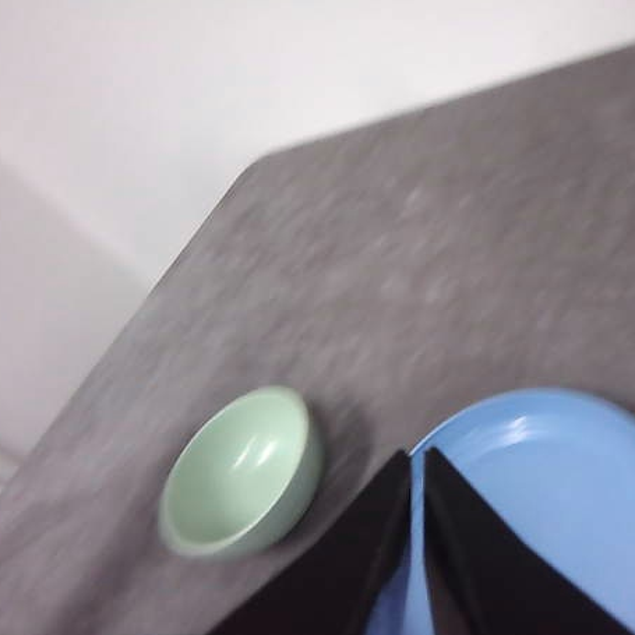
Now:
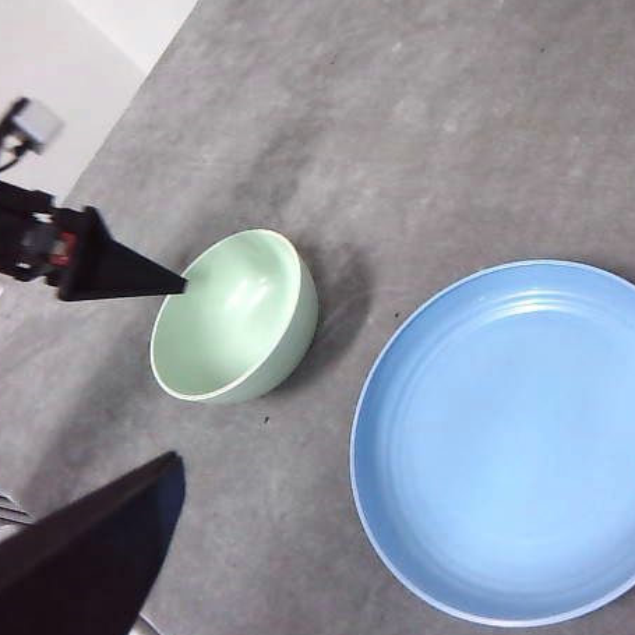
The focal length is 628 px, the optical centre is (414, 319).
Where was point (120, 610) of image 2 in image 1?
on the gripper
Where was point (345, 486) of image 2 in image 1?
hidden
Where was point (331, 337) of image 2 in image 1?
[336, 482]
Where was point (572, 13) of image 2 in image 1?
[526, 204]
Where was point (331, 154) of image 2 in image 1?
[329, 327]
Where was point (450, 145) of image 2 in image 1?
[434, 311]
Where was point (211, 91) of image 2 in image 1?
[218, 287]
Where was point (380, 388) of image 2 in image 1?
hidden
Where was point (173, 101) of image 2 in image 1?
[182, 298]
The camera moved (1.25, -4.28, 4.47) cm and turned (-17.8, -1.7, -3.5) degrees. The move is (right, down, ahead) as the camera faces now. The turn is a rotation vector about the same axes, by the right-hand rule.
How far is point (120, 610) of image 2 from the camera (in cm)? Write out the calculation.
In image 1: it moves with the camera, so can't triangulate
Estimated depth ≈ 10.1 cm
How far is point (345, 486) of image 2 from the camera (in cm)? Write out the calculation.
In image 1: hidden, so can't triangulate
Estimated depth ≈ 39.8 cm
